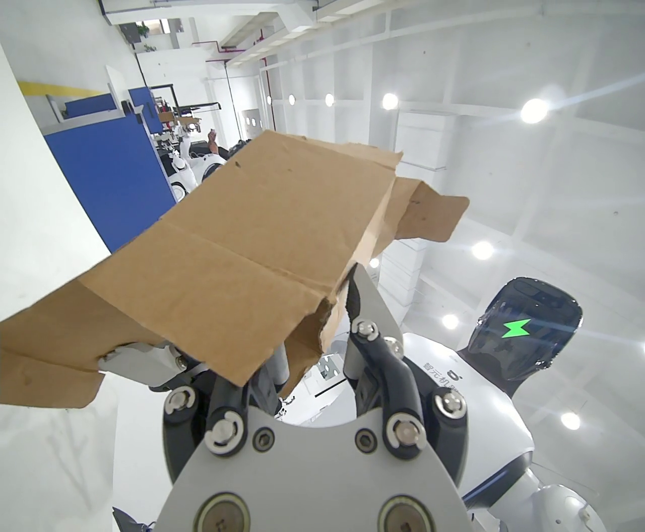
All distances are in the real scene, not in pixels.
**Question:** For the log: distance between the spot at pixel [109, 383] and the spot at pixel [501, 433]? Tell me briefly.
**Answer:** Around 58 cm.

**Question:** Judging from the image, how far is the spot at pixel [509, 62] from the spot at pixel [527, 395]? Tell me briefly.
**Answer:** Roughly 549 cm in a straight line.

**Question:** Looking at this photo, is the spot at pixel [509, 62] or the spot at pixel [109, 383] farther from where the picture was taken? Tell me briefly.
**Answer:** Looks like the spot at pixel [509, 62].

**Question:** Give the 3D distance separating the spot at pixel [523, 270] and the spot at pixel [370, 23]. Tell me briefly.
**Answer:** Roughly 563 cm.

**Question:** How far does the spot at pixel [501, 433] lie from the point of view of this shot? Answer in a sentence.
**Answer:** Its depth is about 34 cm.

